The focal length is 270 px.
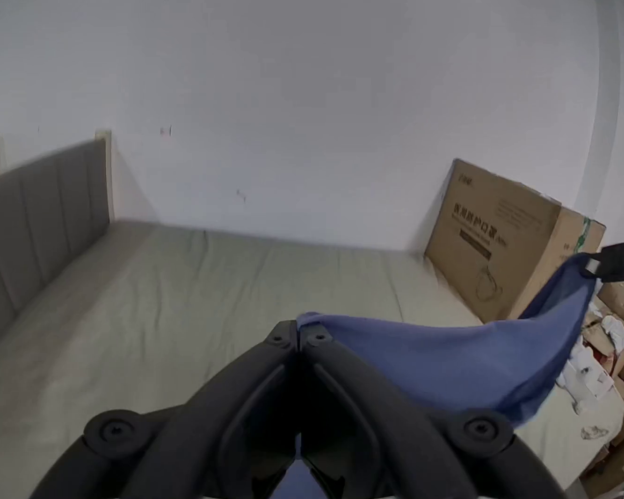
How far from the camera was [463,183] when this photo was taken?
1051 millimetres

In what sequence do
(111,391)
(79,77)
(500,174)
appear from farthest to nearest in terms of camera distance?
(500,174)
(79,77)
(111,391)

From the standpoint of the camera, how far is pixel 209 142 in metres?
0.908

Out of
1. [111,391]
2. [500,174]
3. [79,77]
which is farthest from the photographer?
[500,174]

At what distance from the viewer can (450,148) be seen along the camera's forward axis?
106.0cm

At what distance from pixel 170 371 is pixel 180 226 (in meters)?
0.709

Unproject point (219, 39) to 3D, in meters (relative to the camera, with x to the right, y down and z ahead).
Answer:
(-0.332, -0.751, 0.713)

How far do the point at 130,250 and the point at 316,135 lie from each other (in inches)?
32.50

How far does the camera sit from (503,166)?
1.145 metres

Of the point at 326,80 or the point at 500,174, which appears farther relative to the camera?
the point at 500,174

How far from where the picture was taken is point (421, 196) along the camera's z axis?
1161 millimetres

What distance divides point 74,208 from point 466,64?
5.504ft

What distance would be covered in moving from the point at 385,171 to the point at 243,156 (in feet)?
1.959

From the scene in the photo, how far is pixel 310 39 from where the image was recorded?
0.764 metres

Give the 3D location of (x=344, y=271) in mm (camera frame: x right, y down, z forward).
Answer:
(122, 83, 1013)

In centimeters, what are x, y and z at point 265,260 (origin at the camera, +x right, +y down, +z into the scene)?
(-17.0, 4.3, 96.5)

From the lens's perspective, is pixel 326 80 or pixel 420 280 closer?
pixel 326 80

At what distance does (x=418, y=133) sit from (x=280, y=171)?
0.614 meters

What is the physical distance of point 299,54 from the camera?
0.789 m

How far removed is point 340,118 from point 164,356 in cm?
97.0

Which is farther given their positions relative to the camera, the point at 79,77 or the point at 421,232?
the point at 421,232

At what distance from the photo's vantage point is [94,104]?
28.57 inches

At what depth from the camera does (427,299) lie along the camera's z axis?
0.941 meters
